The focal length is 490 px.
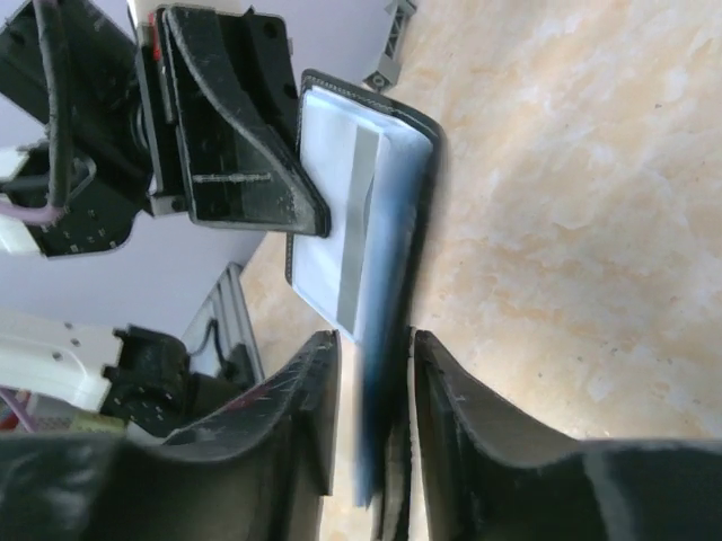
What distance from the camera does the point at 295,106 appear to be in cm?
23.7

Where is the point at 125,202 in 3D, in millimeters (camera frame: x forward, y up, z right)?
(320, 44, -150)

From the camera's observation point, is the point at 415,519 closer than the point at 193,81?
No

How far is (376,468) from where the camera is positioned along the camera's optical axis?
127 millimetres

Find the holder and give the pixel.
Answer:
(424, 148)

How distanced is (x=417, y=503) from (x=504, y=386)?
0.311 feet

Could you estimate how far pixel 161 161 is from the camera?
24.1cm

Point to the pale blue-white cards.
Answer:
[332,192]

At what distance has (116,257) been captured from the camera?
0.745 metres

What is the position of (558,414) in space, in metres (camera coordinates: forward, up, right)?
(0.260, -0.079, 0.108)

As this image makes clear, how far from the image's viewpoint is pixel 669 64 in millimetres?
292

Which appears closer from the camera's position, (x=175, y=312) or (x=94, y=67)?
(x=94, y=67)

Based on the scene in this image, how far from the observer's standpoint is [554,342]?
0.918 ft

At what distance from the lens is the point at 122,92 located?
11.21 inches

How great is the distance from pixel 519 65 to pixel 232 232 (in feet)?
1.692

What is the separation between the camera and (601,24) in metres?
0.354

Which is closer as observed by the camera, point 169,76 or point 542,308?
point 169,76

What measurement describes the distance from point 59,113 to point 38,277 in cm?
55.4

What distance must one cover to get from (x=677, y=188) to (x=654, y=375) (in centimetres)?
10.5
